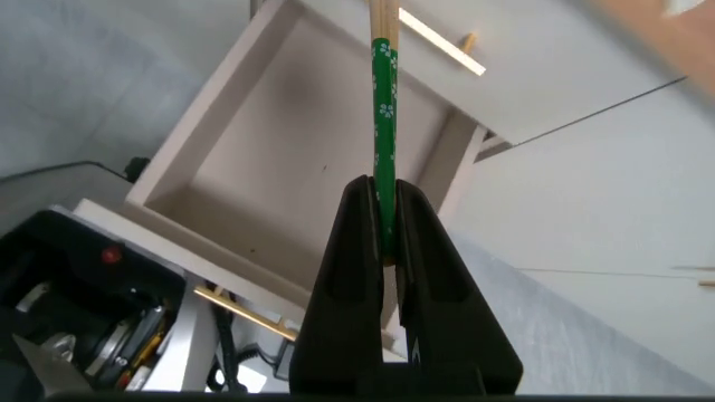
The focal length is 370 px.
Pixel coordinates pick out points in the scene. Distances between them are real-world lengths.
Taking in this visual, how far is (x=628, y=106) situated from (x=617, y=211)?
0.289m

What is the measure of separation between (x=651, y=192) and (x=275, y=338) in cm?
81.9

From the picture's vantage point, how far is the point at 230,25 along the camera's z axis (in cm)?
54.7

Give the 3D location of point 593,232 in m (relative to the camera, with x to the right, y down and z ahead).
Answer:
(0.463, 0.064, 0.708)

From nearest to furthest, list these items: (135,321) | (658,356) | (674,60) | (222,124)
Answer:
(674,60), (222,124), (135,321), (658,356)

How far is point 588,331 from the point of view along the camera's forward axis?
1170 mm

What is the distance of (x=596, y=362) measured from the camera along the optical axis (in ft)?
3.838

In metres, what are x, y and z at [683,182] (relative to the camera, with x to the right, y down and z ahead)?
(0.421, -0.022, 0.467)

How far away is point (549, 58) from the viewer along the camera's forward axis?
14.51 inches

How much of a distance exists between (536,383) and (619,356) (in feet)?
1.055

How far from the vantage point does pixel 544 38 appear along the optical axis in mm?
350

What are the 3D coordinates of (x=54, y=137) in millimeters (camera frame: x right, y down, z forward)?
(-693, -142, 834)

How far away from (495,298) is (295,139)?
0.816 metres

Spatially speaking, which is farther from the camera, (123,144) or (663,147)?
(123,144)

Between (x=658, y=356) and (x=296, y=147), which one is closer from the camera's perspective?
(x=296, y=147)

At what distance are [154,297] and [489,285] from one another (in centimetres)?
88.4

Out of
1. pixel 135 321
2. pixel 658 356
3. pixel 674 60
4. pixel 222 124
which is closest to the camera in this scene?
pixel 674 60

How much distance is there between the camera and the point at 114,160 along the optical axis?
2.827 feet

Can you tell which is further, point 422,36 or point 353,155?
point 353,155

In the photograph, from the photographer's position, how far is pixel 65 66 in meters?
0.871

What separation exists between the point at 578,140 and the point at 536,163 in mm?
96

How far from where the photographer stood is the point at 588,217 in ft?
2.173

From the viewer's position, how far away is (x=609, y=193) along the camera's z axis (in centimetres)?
56.2
